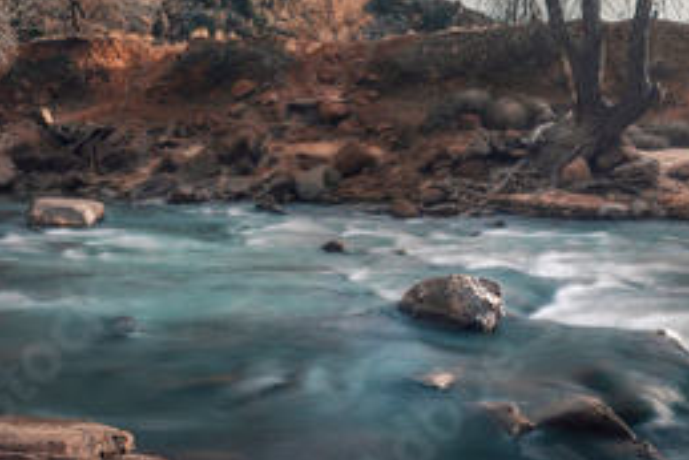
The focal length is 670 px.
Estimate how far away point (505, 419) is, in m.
3.775
